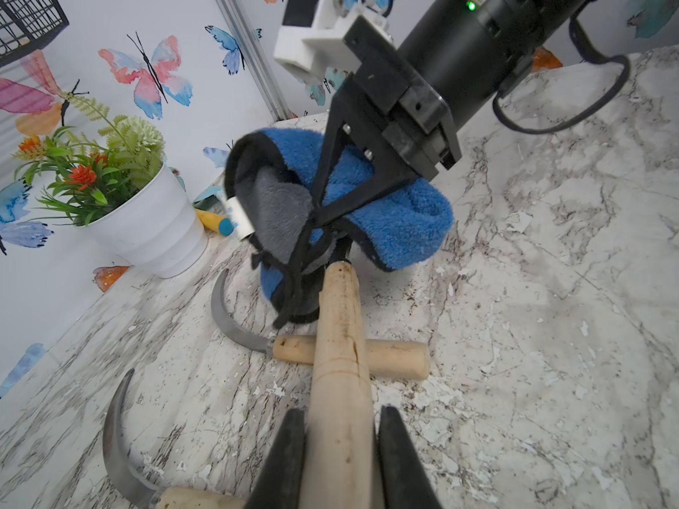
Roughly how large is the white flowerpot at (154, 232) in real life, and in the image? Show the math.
True size ~ 11.2 cm
Endpoints: (129, 200), (184, 270)
Size in pixels = sqrt((184 - 129)**2 + (270 - 200)**2) = 89 px
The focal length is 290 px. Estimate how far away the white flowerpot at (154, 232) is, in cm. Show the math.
Depth = focal length * true size / size in pixels = 290 * 11.2 / 89 = 36.5 cm
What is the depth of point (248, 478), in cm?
20.2
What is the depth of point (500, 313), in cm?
21.1
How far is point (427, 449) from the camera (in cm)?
17.6
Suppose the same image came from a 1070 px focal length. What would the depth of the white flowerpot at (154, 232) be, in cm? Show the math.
Depth = focal length * true size / size in pixels = 1070 * 11.2 / 89 = 134.7 cm
